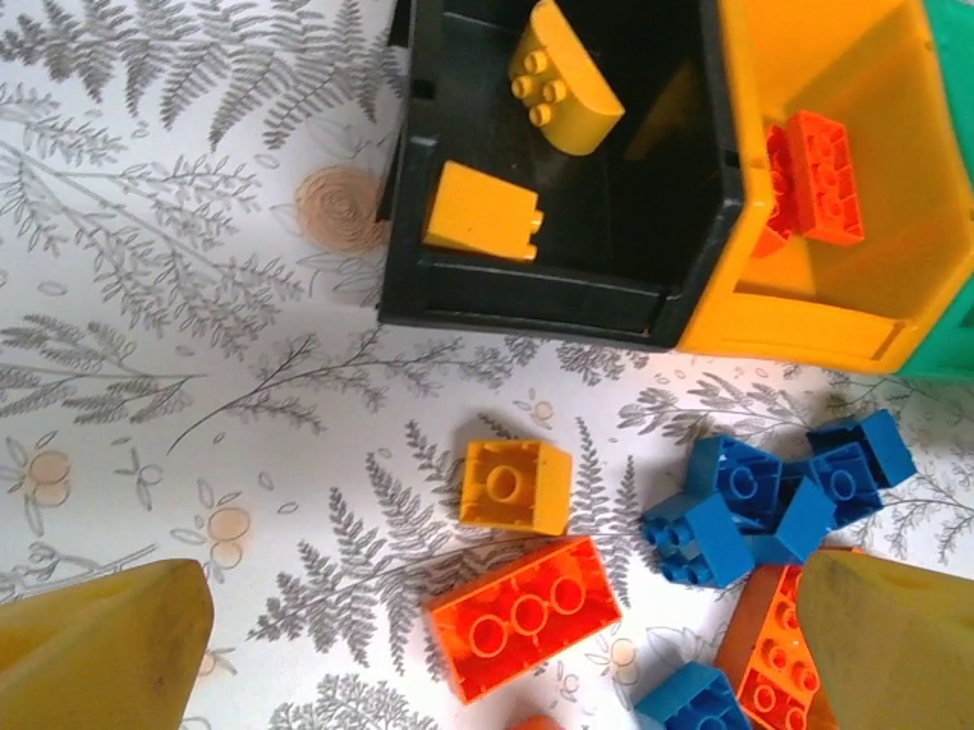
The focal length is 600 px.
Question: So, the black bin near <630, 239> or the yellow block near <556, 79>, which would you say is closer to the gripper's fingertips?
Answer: The black bin.

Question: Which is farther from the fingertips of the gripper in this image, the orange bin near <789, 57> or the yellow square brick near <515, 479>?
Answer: The orange bin.

